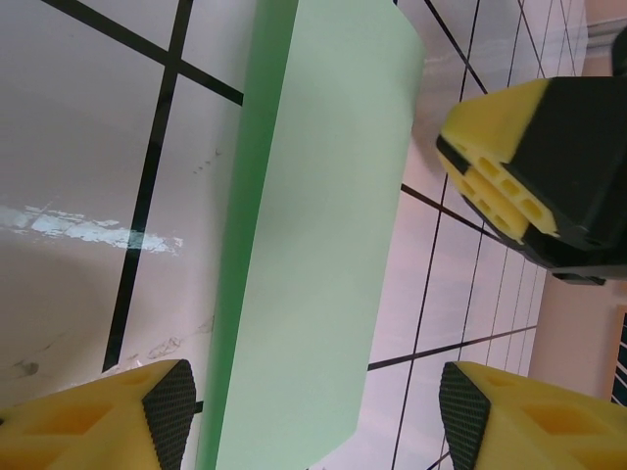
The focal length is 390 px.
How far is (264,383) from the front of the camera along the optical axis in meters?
0.142

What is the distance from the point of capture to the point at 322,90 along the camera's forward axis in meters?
0.143

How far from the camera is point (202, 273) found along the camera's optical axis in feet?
0.394

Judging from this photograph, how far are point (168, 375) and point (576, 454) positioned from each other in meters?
0.074

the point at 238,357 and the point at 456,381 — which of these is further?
the point at 238,357

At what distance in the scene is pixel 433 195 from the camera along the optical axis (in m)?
0.246

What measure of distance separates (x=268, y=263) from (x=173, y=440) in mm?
64

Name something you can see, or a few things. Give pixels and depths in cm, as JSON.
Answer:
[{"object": "paper", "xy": [313, 245], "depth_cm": 15.1}]

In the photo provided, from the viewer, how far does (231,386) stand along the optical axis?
12.9 centimetres

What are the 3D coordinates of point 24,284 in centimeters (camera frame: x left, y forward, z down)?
(6.4, 8.5, 1.0)

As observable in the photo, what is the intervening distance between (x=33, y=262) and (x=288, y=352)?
92 mm

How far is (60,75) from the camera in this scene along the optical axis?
0.278 feet

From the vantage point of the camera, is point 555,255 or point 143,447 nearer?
point 143,447

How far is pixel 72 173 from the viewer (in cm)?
8.9

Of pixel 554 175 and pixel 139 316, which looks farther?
pixel 554 175

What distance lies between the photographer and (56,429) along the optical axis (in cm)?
6.8

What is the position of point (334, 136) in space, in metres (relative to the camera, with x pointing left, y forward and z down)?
(-0.009, 0.151, -0.039)

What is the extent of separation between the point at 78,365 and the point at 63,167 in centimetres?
4.9
